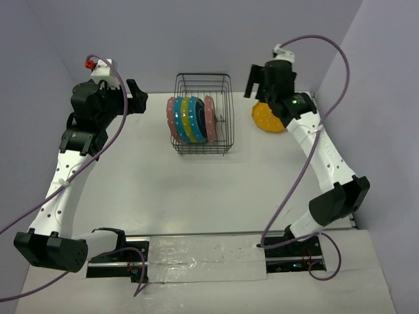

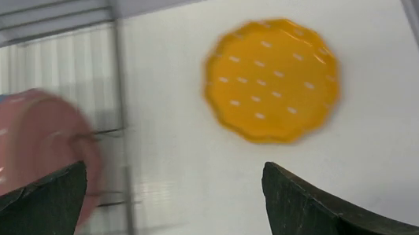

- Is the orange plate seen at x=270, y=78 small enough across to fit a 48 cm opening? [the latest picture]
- yes
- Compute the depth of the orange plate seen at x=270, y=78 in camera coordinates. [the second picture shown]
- approximately 47.9 cm
